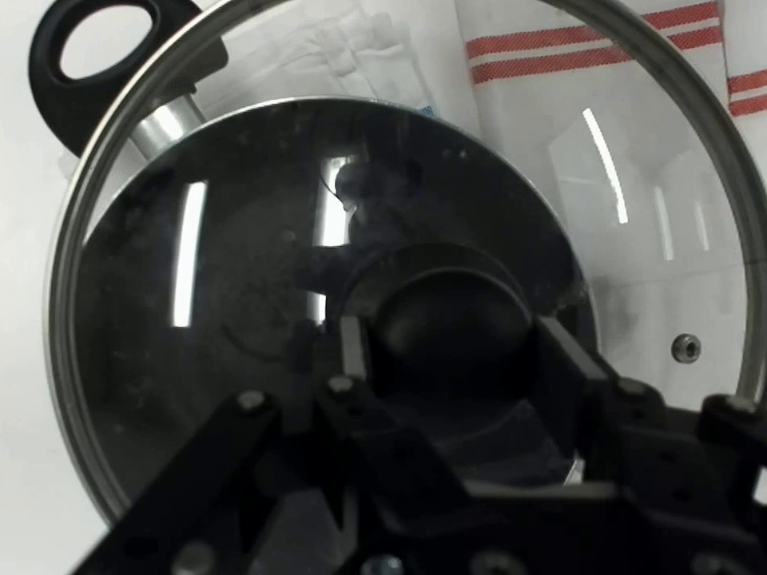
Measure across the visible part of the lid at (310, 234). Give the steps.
True size: about 24.8 cm
Edges: (50, 281), (749, 157)
Apparent size = sqrt((749 - 50)^2 + (281 - 157)^2) = 710 px
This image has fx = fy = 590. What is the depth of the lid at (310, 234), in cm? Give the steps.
Depth = focal length * true size / apparent size = 590 * 24.8 / 710 = 20.6 cm
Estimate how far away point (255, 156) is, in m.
0.205
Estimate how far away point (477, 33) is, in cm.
35.2
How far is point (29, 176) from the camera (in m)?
0.363
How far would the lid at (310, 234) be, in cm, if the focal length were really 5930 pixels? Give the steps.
Depth = focal length * true size / apparent size = 5930 * 24.8 / 710 = 207.1 cm
